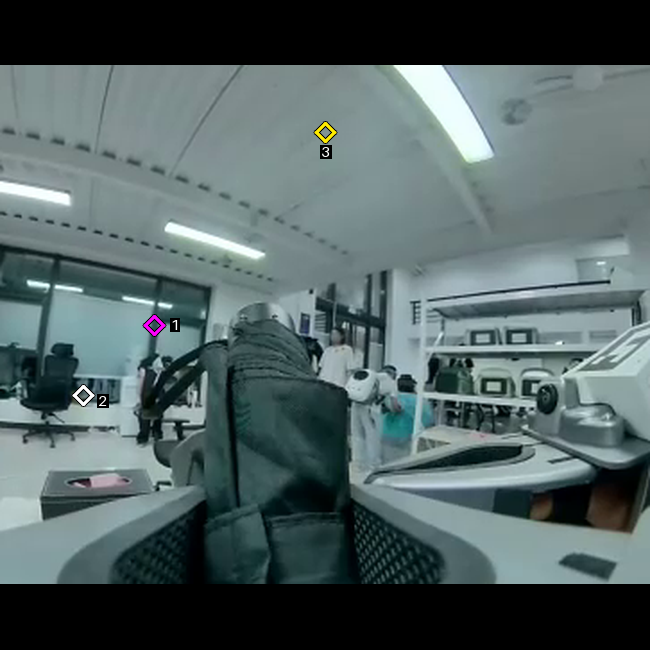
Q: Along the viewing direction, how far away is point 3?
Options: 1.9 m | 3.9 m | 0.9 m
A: 1.9 m
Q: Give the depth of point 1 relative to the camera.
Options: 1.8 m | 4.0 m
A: 4.0 m
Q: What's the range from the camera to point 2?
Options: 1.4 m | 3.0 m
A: 3.0 m
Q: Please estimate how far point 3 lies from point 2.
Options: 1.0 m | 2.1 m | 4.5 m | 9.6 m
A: 4.5 m
